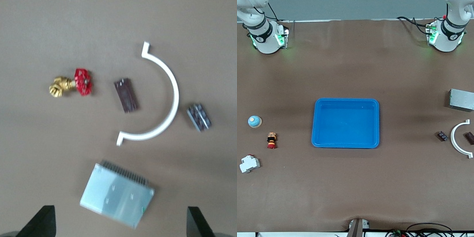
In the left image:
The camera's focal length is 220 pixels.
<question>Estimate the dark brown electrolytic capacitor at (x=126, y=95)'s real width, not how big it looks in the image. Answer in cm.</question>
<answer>I'd put it at 3.0 cm.</answer>
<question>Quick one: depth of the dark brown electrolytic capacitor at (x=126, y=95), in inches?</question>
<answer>Close to 16.9 in.</answer>
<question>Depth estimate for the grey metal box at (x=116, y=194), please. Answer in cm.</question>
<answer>Depth: 45.6 cm.</answer>
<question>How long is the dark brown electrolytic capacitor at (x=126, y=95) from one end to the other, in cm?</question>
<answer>Roughly 6.5 cm.</answer>
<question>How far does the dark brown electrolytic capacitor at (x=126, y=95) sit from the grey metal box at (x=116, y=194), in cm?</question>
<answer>It comes to 20.1 cm.</answer>
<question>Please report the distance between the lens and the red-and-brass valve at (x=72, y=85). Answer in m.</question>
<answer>About 0.417 m.</answer>
